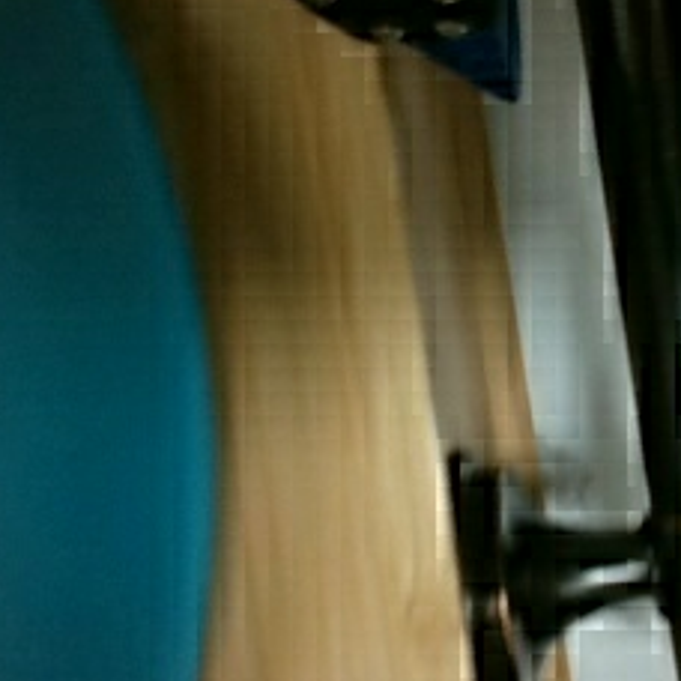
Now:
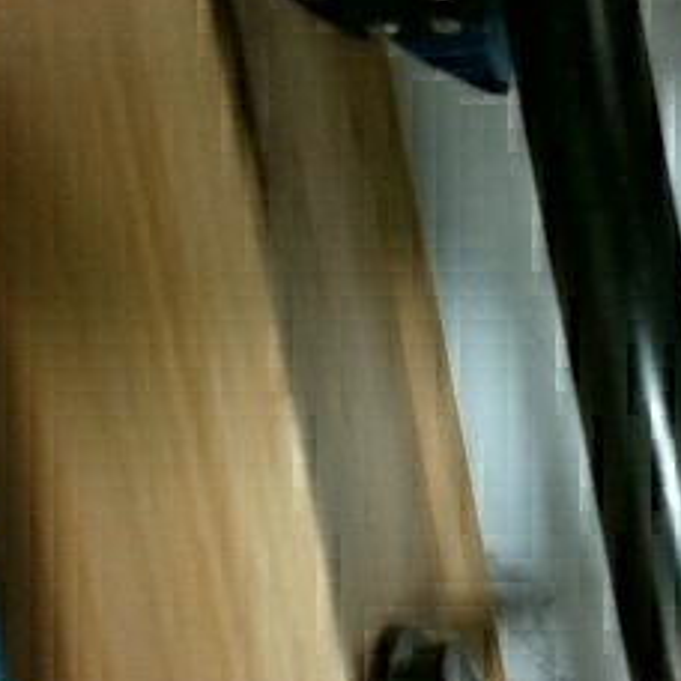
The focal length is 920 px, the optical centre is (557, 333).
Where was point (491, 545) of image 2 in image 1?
[541, 428]
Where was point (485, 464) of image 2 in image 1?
[533, 358]
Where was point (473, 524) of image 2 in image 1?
[522, 408]
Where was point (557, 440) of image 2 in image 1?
[597, 339]
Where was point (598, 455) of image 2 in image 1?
[630, 308]
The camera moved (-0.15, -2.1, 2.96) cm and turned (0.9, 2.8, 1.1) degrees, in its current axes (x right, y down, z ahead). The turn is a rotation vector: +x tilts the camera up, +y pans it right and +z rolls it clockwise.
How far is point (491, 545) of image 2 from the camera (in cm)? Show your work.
Same point in image 1: (541, 428)
Lens distortion: small
Without the rotation = (541, 428) rotated by (-0.9, -2.8, -1.1) degrees = (498, 444)
Disparity in y = 444 − 545 = -101 px
Pixels from centre = 444 − 333 = 111 px
Depth = (focal length × move down − pixels from centre × move ahead) / disparity = (920 × (-2.1) − 111 × 2.96) / (-101) = (-1932 − 328.56) / (-101) = -2260.56 / (-101) = 22.4 cm
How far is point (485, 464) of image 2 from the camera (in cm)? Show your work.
Same point in image 1: (533, 358)
Lens distortion: small
Without the rotation = (533, 358) rotated by (-0.9, -2.8, -1.1) degrees = (489, 373)
Disparity in y = 373 − 464 = -91 px
Pixels from centre = 373 − 333 = 40 px
Depth = (focal length × move down − pixels from centre × move ahead) / disparity = (920 × (-2.1) − 40 × 2.96) / (-91) = (-1932 − 118.4) / (-91) = -2050.4 / (-91) = 22.5 cm
